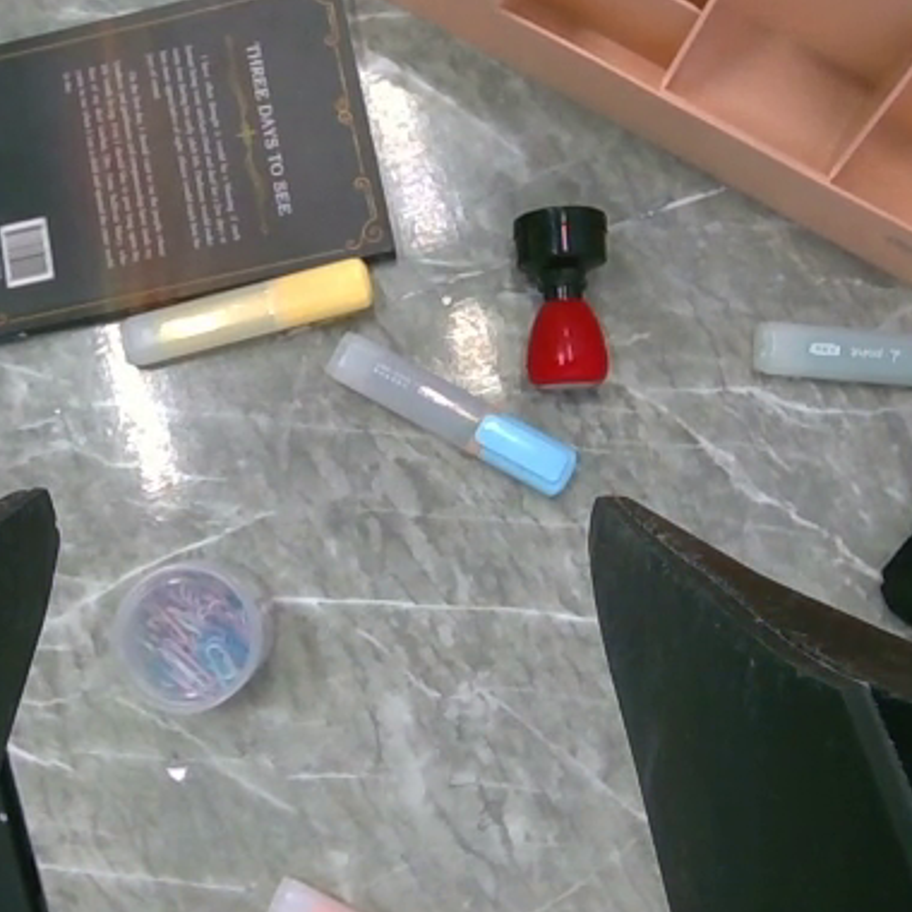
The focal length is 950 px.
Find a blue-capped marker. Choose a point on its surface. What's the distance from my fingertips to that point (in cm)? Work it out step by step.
Where the fingertips would meet: pixel (315, 515), depth: about 14.9 cm
Blue-capped marker: pixel (375, 373), depth: about 42.5 cm
Ahead = object depth - fingertip depth = 42.5 - 14.9 = 27.6 cm
Right of the fingertips: about 1.7 cm
Down from the fingertips: about -3.0 cm
Distance = sqrt(ahead^2 + right^2 + down^2) = sqrt(27.6^2 + 1.7^2 + (-3.0)^2) = 27.8 cm
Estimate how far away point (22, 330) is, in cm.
44.5
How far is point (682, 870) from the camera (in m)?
0.11
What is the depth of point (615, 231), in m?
0.44
